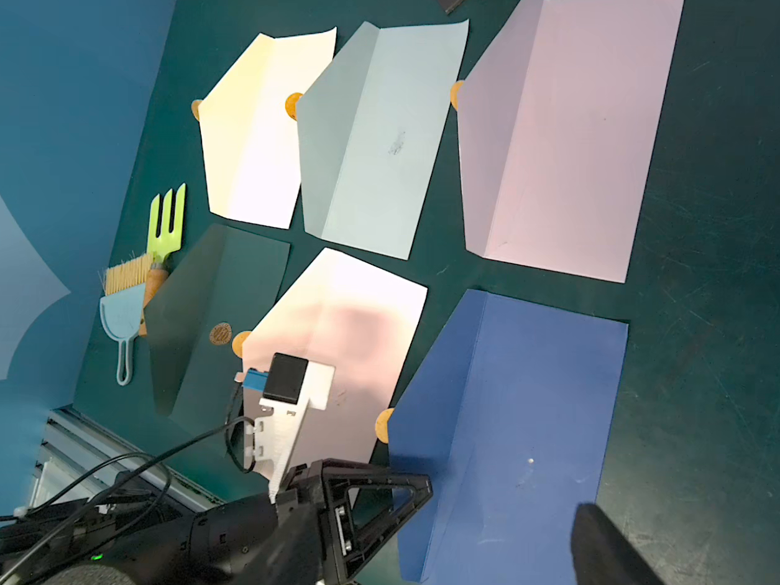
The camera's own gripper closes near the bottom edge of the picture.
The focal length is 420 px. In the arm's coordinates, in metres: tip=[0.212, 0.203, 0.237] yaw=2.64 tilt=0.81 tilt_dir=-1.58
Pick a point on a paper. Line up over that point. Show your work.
Paper: pixel (563, 90)
Going straight down, the gripper lands at: (584, 444)
Error right in the picture ≈ 0.002 m
Error up in the picture ≈ 0.262 m
Picture right, in the arm's axes = (cos(yaw), sin(yaw)) = (cos(2.64), sin(2.64)) = (-0.877, 0.481)
Picture up, in the arm's axes = (-sin(yaw), cos(yaw)) = (-0.481, -0.877)
Move = error right · picture right + error up · picture up = 0.002 · (-0.877, 0.481) + 0.262 · (-0.481, -0.877) = (-0.128, -0.229) m
Goal = tip + move = (0.212, 0.203) + (-0.128, -0.229) = (0.084, -0.026) m
Length of the move = √((-0.128)² + (-0.229)²) = 0.262 m
Lined up to begin with (within 0.02 m)? 0.262 ≥ 0.02, so no
